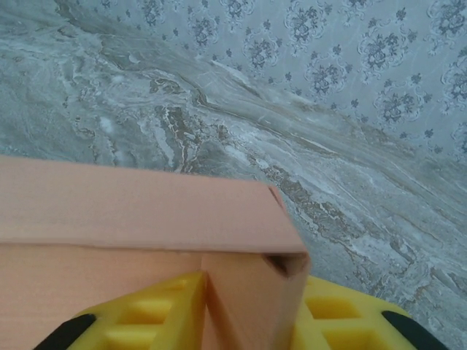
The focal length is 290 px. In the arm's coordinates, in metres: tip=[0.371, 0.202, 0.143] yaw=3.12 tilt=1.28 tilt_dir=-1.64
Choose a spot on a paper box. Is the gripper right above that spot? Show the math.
Paper box: at (91, 233)
Spot straight below the gripper: (237, 283)
Offset right in the image ≈ -0.036 m
Offset up in the image ≈ -0.012 m, ignoring height (the point only appears above the landing spot because of the viewpoint)
Image right, in the arm's axes = (cos(yaw), sin(yaw)) = (cos(3.12), sin(3.12)) = (-1.000, 0.022)
Image up, in the arm's axes = (-sin(yaw), cos(yaw)) = (-0.022, -1.000)
Move = offset right × image right + offset up × image up = -0.036 × (-1.000, 0.022) + (-0.012) × (-0.022, -1.000) = (0.036, 0.011) m
New position = tip + move = (0.371, 0.202) + (0.036, 0.011) = (0.407, 0.213) m
Length of the move = √(0.036² + 0.011²) = 0.038 m
Lined up (within 0.02 m)? 0.038 ≥ 0.02, so no
